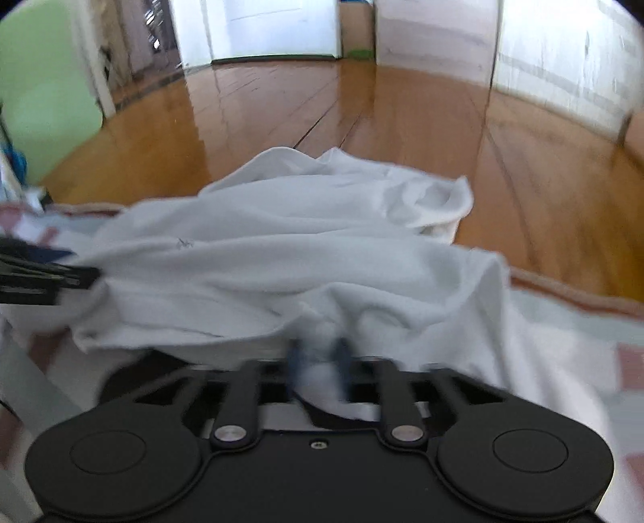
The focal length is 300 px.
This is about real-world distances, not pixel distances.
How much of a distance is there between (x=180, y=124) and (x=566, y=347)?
0.868 meters

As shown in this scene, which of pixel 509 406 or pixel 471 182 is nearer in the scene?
pixel 509 406

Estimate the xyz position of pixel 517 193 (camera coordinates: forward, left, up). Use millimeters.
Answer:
(374, -290, 130)

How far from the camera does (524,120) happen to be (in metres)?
0.590

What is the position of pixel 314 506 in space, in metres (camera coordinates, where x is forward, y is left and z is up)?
(0.038, 0.002, -0.036)

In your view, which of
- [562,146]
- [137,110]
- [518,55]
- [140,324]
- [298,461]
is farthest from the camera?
[137,110]

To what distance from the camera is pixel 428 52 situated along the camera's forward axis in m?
0.837

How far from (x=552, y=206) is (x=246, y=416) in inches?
19.29

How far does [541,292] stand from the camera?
10.24 inches

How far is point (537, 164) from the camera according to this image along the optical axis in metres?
0.436

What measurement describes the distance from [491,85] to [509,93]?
8.7 centimetres

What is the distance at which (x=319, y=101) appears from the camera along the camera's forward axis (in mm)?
633

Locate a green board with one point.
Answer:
(45, 93)

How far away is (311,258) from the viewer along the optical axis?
187 millimetres

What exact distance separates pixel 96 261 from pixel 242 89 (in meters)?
0.845

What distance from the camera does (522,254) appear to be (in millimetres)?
298

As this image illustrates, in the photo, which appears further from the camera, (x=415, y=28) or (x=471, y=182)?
(x=415, y=28)

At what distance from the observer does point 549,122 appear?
610 mm
